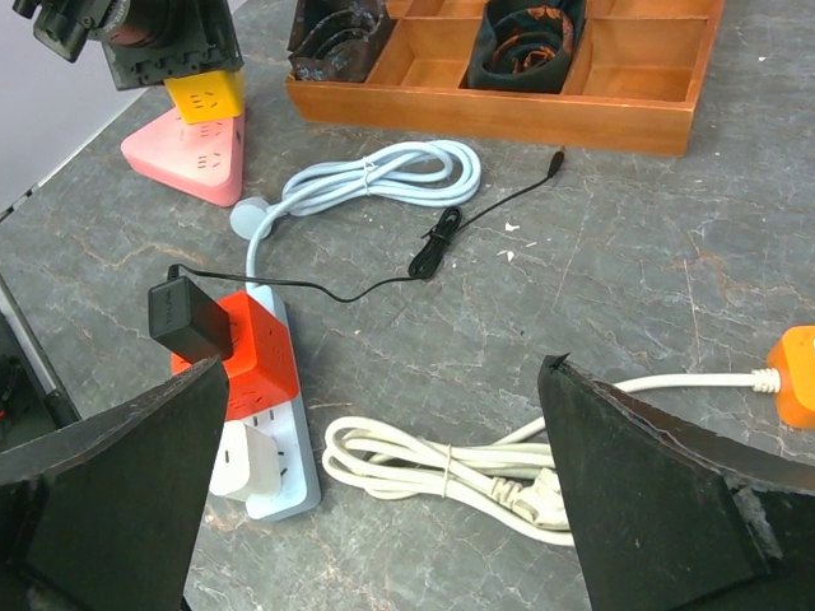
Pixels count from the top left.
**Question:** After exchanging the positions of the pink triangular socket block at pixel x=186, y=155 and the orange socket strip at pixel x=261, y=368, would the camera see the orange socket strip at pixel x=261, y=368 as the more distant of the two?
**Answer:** yes

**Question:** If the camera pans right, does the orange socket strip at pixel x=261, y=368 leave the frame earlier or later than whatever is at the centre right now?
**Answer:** earlier

